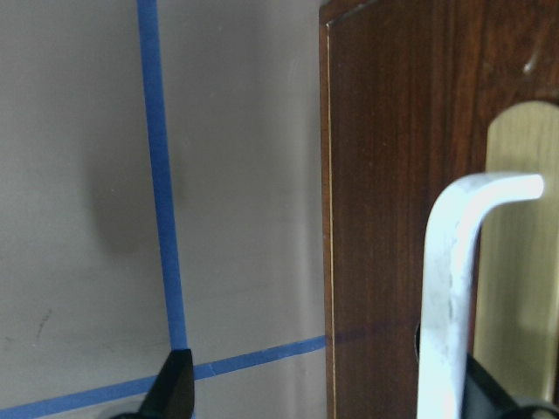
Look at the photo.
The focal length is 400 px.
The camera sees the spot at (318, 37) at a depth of 25.1 cm.
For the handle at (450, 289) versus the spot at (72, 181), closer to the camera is the handle at (450, 289).
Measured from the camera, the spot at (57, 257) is 21.8 cm away.
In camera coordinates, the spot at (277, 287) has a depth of 26.9 cm.
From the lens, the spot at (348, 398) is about 26.7 cm away.
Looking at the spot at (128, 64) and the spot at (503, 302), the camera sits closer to the spot at (503, 302).
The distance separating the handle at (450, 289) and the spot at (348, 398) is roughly 18.0 cm.
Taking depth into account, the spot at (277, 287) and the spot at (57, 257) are 13.1 cm apart.
